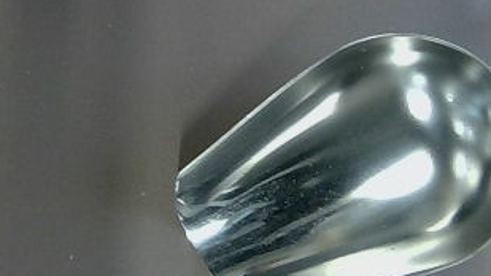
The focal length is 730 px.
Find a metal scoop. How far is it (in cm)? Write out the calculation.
Location: (378, 170)
Opposite edges: (433, 38), (488, 242)
Size in pixels = √((488 − 433)² + (242 − 38)²) = 211 px
Real size ≈ 8.4 cm
Distance = focal length × real size / size in pixels = 730 × 8.4 / 211 = 29.1 cm
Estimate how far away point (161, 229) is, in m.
0.332
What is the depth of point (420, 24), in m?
0.329
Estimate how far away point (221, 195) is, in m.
0.316
